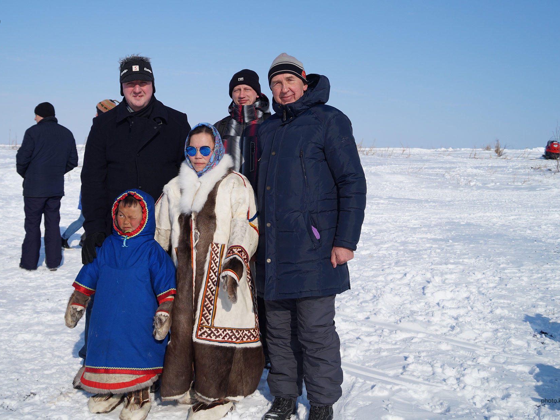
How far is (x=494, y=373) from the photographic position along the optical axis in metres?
3.15

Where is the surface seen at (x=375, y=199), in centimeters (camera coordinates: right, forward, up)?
(253, 1161, 28)

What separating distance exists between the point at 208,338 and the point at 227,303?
0.23m

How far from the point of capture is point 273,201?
262 cm

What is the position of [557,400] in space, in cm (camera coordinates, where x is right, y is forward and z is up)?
(176, 280, -121)

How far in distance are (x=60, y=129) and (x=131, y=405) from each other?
4.42 metres

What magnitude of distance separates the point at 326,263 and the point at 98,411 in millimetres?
1661

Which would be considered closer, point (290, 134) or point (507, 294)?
point (290, 134)

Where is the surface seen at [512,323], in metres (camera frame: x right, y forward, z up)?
(2.13, 4.03, -1.03)

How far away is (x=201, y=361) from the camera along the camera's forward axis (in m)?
2.62

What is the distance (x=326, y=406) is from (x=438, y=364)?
45.3 inches

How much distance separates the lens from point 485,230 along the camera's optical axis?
775 cm

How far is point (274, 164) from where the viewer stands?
2638mm

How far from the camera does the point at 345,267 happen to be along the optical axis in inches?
104

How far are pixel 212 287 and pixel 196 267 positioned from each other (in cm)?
16

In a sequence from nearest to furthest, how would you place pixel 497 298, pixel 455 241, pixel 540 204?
pixel 497 298, pixel 455 241, pixel 540 204

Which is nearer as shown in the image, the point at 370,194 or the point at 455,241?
the point at 455,241

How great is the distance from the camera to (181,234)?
2739mm

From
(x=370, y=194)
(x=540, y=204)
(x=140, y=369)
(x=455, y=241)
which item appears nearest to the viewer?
(x=140, y=369)

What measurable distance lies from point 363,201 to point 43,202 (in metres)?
4.73

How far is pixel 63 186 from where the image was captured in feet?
18.7

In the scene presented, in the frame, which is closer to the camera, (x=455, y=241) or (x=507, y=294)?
(x=507, y=294)

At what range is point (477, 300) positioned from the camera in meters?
4.61
